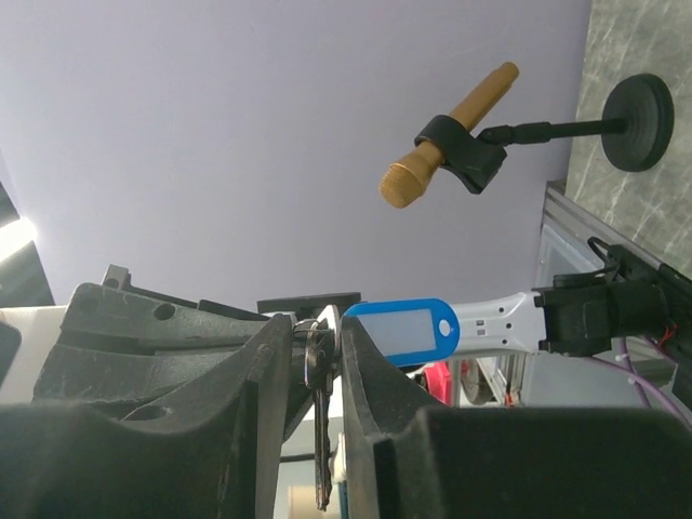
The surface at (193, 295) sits 33.4 inches from the camera.
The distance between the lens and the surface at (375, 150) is 29.2 inches.
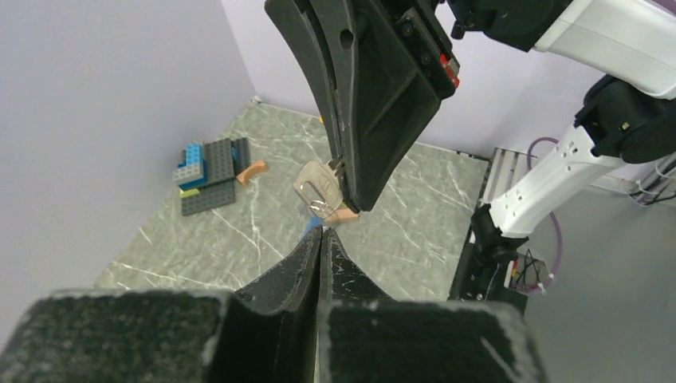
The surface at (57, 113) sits 23.6 inches from the camera.
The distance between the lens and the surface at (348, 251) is 28.5 inches.
